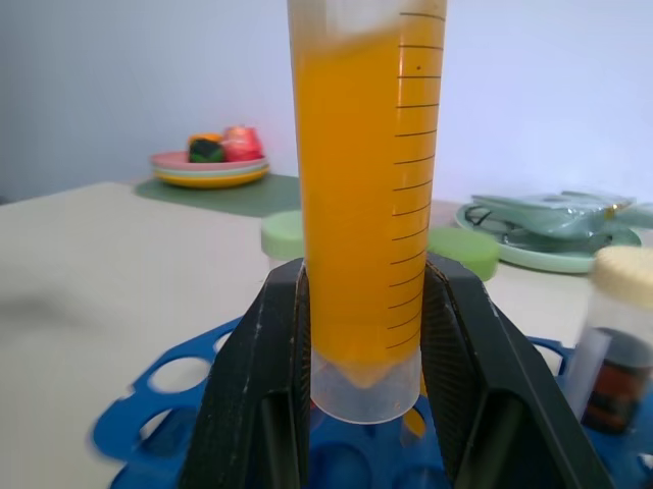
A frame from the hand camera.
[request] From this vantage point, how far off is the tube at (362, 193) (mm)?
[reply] 73 millimeters, roughly.
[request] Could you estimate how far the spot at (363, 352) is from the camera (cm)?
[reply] About 8.5 centimeters from the camera.
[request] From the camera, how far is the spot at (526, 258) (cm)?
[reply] I'd estimate 43.6 centimeters.
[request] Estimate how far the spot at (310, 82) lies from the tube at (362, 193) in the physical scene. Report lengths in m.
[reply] 0.022 meters or so.
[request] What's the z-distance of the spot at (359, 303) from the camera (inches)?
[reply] Its depth is about 3.2 inches.
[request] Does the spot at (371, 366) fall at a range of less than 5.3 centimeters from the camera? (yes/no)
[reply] no
